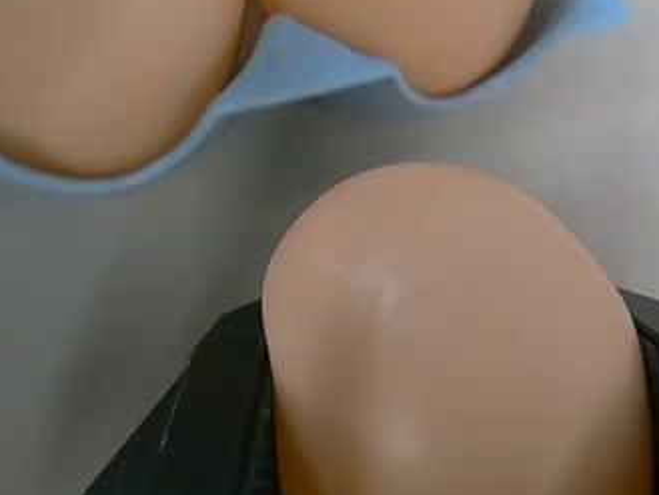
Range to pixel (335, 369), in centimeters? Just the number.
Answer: 7
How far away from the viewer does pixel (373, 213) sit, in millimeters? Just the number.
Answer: 77
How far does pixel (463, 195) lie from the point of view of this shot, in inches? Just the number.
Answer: 3
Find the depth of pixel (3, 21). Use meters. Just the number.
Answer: 0.09
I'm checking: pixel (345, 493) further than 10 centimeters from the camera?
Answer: No
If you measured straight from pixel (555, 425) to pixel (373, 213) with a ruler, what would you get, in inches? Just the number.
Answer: 1
